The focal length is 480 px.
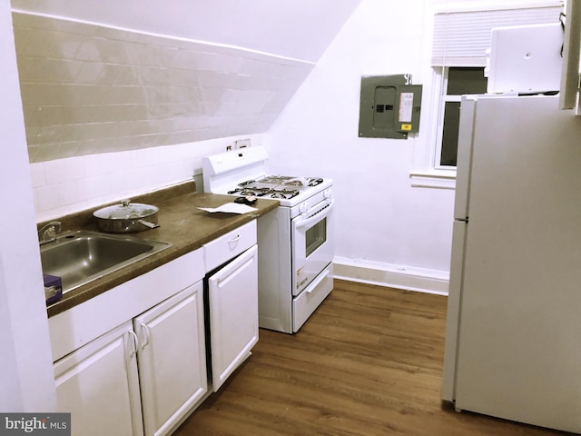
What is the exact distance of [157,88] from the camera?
7.87 ft

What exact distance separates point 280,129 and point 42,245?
2415 millimetres

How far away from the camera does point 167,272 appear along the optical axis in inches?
77.5

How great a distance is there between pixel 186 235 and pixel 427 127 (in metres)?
2.20

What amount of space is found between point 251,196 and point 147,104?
32.7 inches

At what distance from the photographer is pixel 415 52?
3.52 meters

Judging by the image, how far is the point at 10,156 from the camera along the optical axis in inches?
44.3

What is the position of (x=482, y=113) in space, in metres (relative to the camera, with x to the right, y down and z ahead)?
(0.86, -0.47, 2.17)

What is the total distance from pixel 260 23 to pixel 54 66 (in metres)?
1.23

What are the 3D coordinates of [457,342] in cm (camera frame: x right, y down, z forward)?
(83, 62, 239)

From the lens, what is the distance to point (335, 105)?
151 inches

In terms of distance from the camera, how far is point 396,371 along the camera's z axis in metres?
2.77

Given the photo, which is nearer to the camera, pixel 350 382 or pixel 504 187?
pixel 504 187

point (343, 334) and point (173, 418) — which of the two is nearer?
point (173, 418)

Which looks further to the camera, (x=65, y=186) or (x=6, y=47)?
(x=65, y=186)

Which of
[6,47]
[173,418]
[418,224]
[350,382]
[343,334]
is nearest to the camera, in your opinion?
[6,47]

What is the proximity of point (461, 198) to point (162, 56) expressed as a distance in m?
1.54

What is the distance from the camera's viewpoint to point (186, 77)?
8.27 ft

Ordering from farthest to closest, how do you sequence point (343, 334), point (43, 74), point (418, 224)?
point (418, 224) > point (343, 334) > point (43, 74)

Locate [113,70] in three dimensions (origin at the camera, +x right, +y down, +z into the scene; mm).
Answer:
(-746, -623, 2043)

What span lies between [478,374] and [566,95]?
137 centimetres

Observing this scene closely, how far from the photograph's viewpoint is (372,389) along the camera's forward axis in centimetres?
261

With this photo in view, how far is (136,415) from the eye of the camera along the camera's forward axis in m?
1.89
